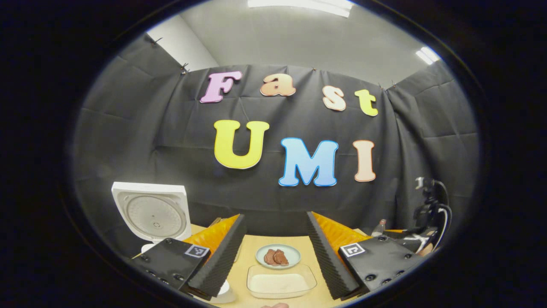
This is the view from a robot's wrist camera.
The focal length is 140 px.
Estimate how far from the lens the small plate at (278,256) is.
about 47 centimeters
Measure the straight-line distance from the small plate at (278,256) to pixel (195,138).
about 91 centimeters
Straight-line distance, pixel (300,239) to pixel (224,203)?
about 53 centimeters
